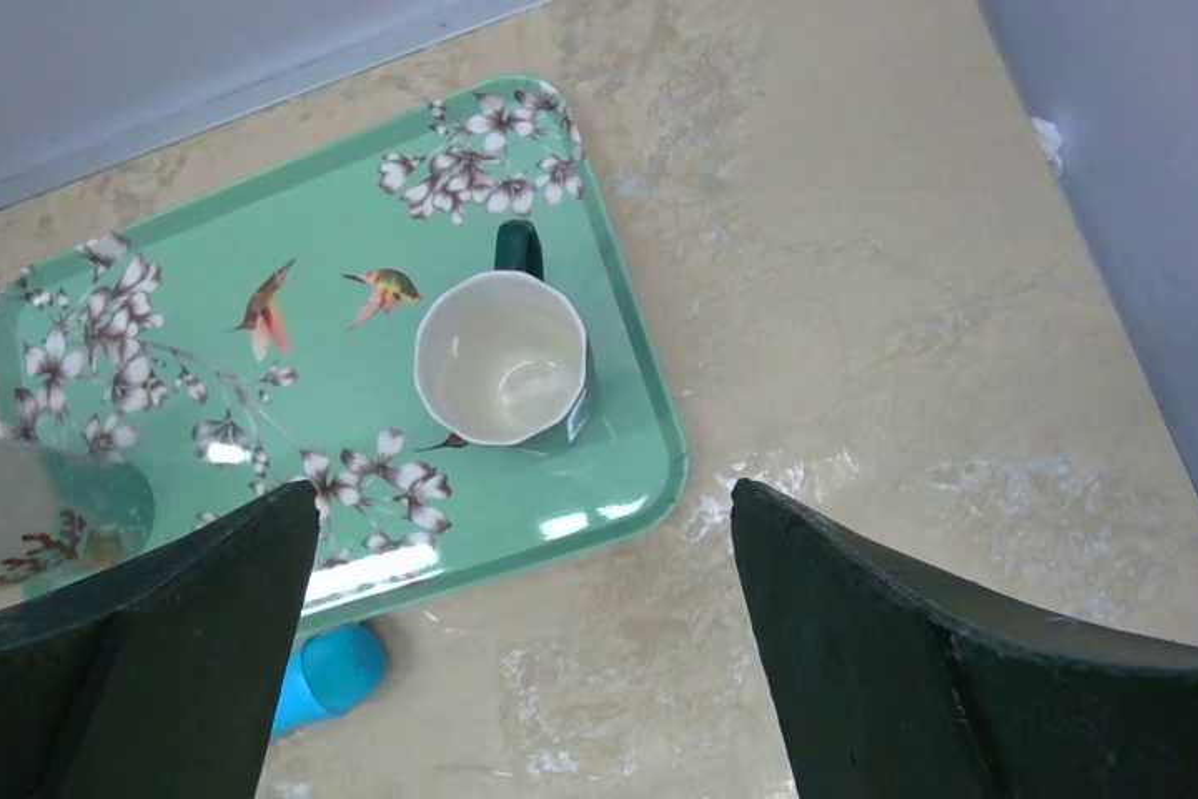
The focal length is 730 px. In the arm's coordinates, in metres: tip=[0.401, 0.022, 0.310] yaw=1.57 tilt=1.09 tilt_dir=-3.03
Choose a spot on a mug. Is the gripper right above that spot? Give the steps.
Mug: pixel (5, 520)
Spot straight below the gripper: (627, 583)
Error right in the image ≈ -0.306 m
Error up in the image ≈ 0.030 m
Image right, in the arm's axes = (cos(yaw), sin(yaw)) = (cos(1.57), sin(1.57)) = (0.001, 1.000)
Image up, in the arm's axes = (-sin(yaw), cos(yaw)) = (-1.000, 0.001)
Move = error right × image right + error up × image up = -0.306 × (0.001, 1.000) + 0.030 × (-1.000, 0.001) = (-0.030, -0.306) m
Target = tip + move = (0.401, 0.022) + (-0.030, -0.306) = (0.371, -0.284) m
Distance to move = √((-0.030)² + (-0.306)²) = 0.307 m
Lined up (within 0.02 m)? 0.307 ≥ 0.02, so no
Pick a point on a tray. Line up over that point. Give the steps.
Tray: pixel (152, 373)
Spot straight below the gripper: (627, 583)
Error right in the image ≈ -0.321 m
Error up in the image ≈ 0.144 m
Image right, in the arm's axes = (cos(yaw), sin(yaw)) = (cos(1.57), sin(1.57)) = (0.001, 1.000)
Image up, in the arm's axes = (-sin(yaw), cos(yaw)) = (-1.000, 0.001)
Move = error right × image right + error up × image up = -0.321 × (0.001, 1.000) + 0.144 × (-1.000, 0.001) = (-0.144, -0.321) m
Target = tip + move = (0.401, 0.022) + (-0.144, -0.321) = (0.257, -0.299) m
Distance to move = √((-0.144)² + (-0.321)²) = 0.352 m
Lined up before moving (within 0.02 m)? 0.352 ≥ 0.02, so no
